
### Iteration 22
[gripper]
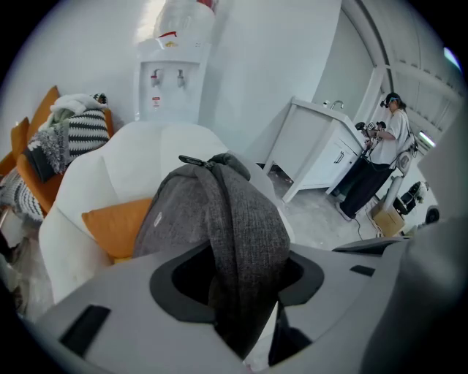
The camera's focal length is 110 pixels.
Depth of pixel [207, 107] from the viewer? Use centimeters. 65.3
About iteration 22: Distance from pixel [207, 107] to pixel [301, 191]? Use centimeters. 119.9
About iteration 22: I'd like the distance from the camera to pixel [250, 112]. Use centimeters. 75.0

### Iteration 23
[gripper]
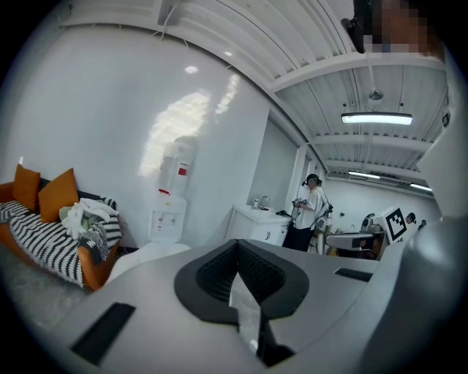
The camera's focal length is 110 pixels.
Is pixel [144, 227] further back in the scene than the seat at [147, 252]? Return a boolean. True
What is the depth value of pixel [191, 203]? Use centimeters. 123.0
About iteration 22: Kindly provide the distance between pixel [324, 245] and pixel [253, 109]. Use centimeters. 121.0
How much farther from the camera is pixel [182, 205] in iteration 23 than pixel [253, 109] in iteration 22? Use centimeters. 14.0
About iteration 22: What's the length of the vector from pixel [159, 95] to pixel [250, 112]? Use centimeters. 63.3
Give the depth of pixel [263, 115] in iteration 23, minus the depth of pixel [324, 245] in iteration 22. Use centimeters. 92.8
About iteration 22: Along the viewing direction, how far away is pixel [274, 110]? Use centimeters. 77.5
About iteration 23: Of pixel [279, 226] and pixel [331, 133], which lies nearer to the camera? pixel [279, 226]
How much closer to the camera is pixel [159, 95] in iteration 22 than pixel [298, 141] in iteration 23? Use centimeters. 219.6
